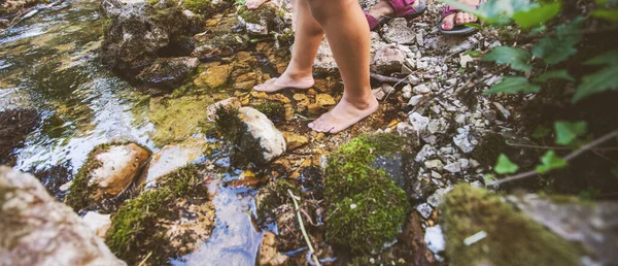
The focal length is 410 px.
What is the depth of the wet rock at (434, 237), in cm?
70.5
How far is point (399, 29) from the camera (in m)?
1.191
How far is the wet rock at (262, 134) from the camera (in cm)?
88.5
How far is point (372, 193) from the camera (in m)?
0.727
